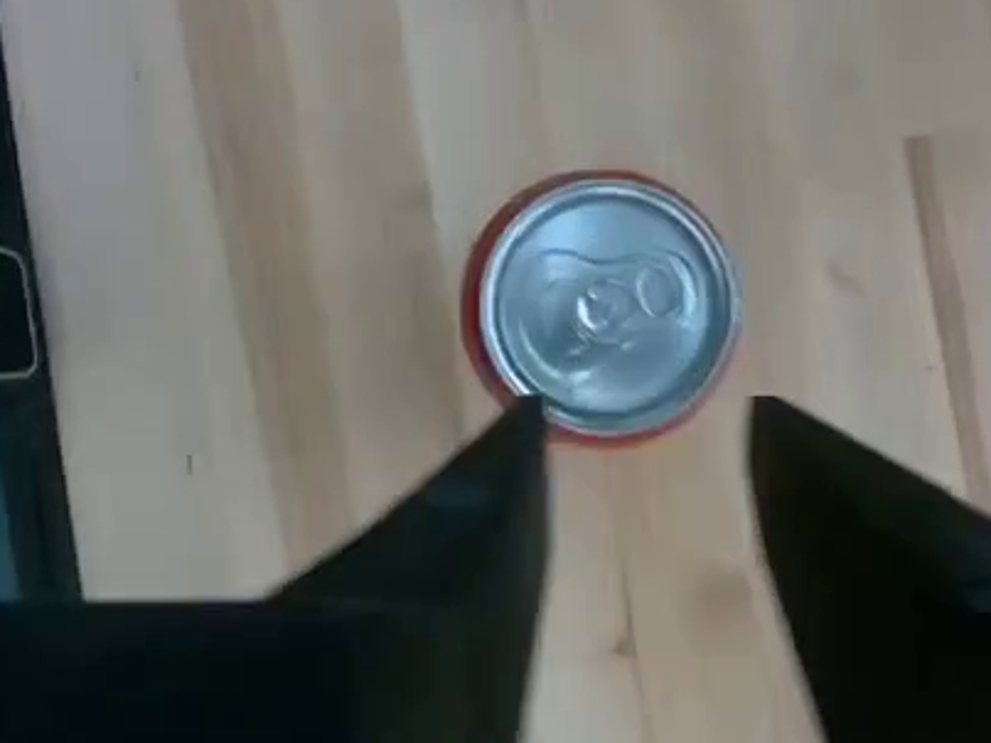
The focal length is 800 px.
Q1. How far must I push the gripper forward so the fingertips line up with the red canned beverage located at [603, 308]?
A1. 6.1 cm from the fingertips.

